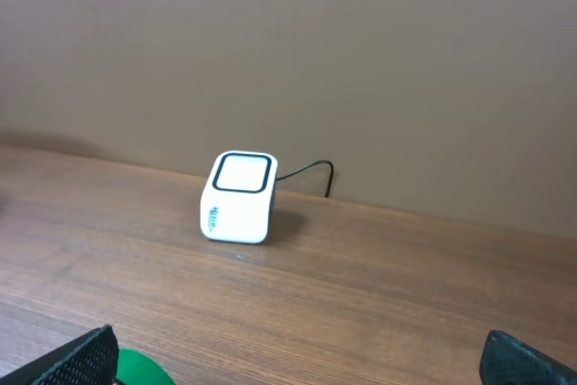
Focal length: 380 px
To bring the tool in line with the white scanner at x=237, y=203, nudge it left.
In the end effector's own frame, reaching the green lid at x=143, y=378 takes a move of 95 millimeters left, 118 millimeters down and 93 millimeters forward.
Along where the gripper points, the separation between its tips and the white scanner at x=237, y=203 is 366 millimeters.
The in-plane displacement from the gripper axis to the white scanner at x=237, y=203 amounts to 81 millimeters left and 122 millimeters down.
